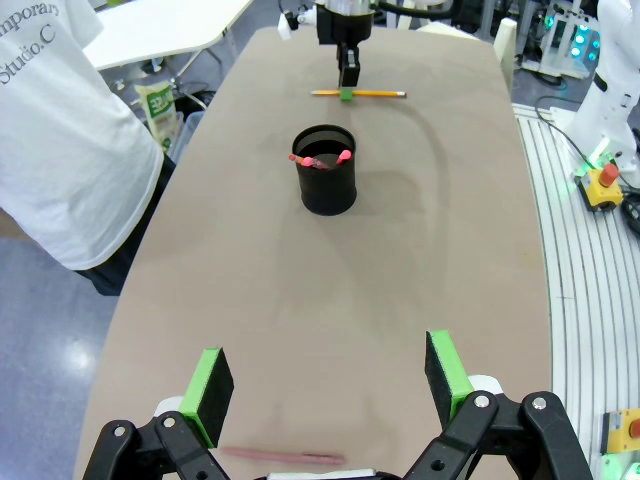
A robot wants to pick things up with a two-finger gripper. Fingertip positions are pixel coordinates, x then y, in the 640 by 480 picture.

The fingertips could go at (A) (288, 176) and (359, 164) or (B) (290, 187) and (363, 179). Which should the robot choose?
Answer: A

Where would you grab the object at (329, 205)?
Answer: [[288, 177], [359, 165]]

